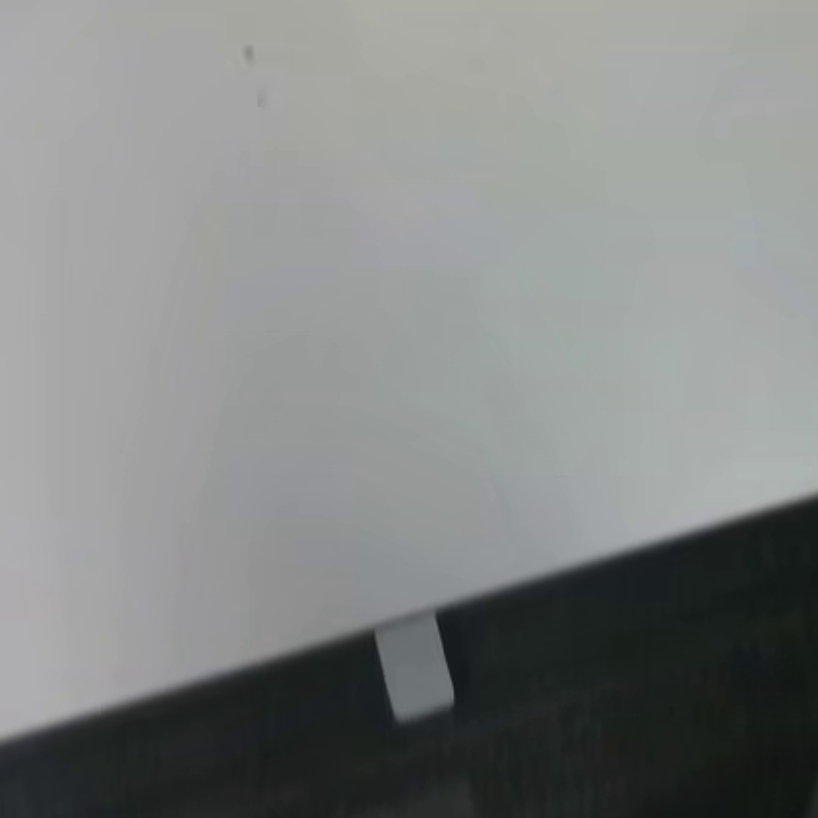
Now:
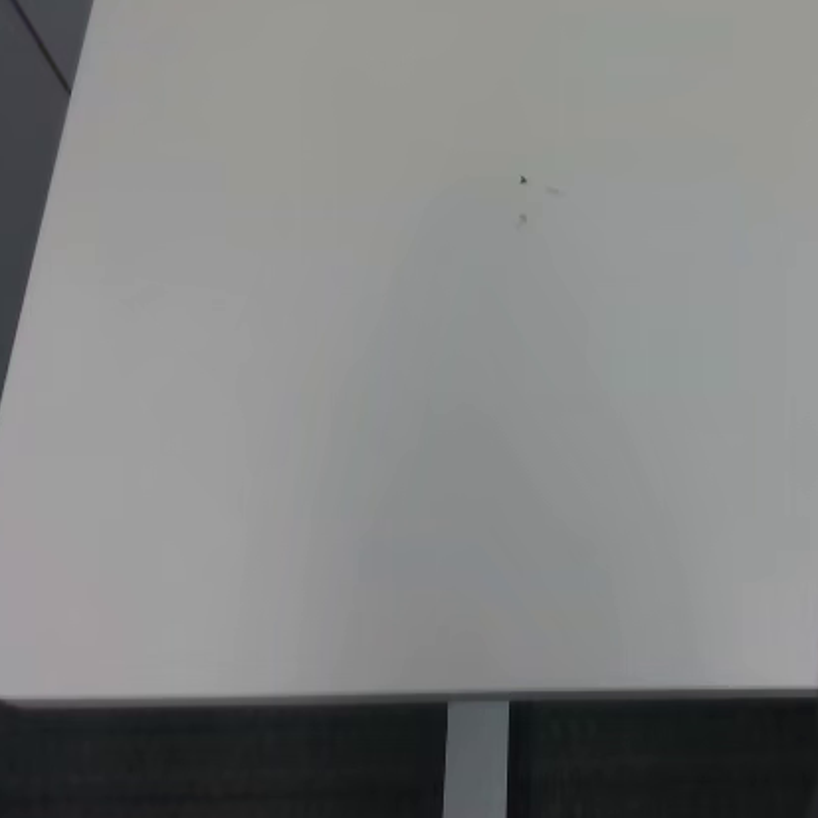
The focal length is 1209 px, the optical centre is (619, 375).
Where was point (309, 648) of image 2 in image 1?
[164, 635]
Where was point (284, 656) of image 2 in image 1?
[139, 650]
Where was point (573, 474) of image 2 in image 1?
[392, 382]
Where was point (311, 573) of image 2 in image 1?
[142, 558]
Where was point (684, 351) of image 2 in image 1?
[475, 221]
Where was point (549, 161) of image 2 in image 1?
[274, 40]
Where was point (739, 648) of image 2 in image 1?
[604, 514]
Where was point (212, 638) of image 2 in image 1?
[57, 653]
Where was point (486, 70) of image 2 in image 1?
out of view
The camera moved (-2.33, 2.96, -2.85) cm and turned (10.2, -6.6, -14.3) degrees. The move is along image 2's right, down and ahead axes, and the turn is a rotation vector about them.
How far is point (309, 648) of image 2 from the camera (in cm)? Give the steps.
In image 1: (164, 635)
Lens distortion: small
Corrected for the turn = (164, 635) rotated by (-10.2, 6.6, 14.3) degrees = (222, 747)
Parallax in y = 747 − 648 = 99 px
Pixels from centre = 747 − 375 = 372 px
Depth = (focal length × move down − pixels from centre × move ahead) ÷ parallax = (1209 × 2.96 − 372 × (-2.85)) ÷ 99 = (3578.64 − (-1060.2)) ÷ 99 = 4638.84 ÷ 99 = 46.9 cm
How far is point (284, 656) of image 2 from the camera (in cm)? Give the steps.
In image 1: (139, 650)
Lens distortion: small
Corrected for the turn = (139, 650) rotated by (-10.2, 6.6, 14.3) degrees = (195, 755)
Parallax in y = 755 − 656 = 99 px
Pixels from centre = 755 − 375 = 380 px
Depth = (focal length × move down − pixels from centre × move ahead) ÷ parallax = (1209 × 2.96 − 380 × (-2.85)) ÷ 99 = (3578.64 − (-1083)) ÷ 99 = 4661.64 ÷ 99 = 47.1 cm
